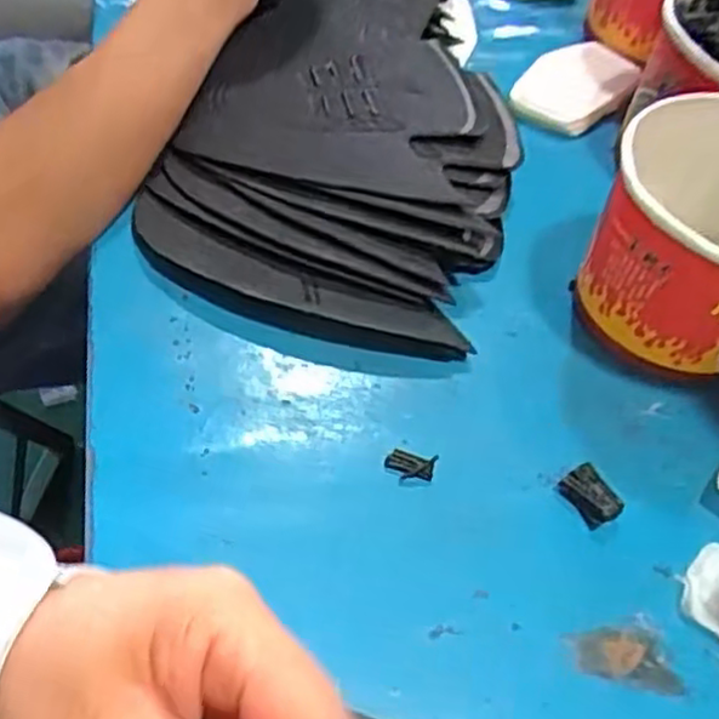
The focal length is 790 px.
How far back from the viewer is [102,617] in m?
0.171

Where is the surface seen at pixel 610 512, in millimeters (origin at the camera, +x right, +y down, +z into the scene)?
(109, 70, 366)

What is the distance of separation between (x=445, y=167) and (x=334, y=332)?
0.124 metres

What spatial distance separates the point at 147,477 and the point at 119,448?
2.0 centimetres

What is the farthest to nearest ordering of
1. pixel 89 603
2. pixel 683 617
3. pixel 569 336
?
pixel 569 336 → pixel 683 617 → pixel 89 603

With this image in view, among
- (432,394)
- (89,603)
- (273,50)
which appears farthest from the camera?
(273,50)

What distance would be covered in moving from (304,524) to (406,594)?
0.052 meters

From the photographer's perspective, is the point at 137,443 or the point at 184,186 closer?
the point at 137,443

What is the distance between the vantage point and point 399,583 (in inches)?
12.92

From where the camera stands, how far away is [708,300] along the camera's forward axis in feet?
1.273

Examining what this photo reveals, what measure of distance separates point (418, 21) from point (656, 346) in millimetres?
265

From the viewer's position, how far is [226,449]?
1.171 ft

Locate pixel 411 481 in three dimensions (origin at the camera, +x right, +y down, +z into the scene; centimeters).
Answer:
(2.2, 5.7, 36.3)

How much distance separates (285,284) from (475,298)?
10.7 cm

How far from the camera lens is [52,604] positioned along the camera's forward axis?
17.4cm

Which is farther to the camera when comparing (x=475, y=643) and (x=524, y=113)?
(x=524, y=113)

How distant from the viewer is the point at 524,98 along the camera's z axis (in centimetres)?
56.2

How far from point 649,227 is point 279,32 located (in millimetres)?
269

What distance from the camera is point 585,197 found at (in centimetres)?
51.3

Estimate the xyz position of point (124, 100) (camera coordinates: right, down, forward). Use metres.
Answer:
(-0.131, -0.140, 0.443)

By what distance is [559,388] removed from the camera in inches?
16.39

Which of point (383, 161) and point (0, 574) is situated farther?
point (383, 161)

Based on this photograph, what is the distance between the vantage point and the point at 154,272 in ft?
1.345
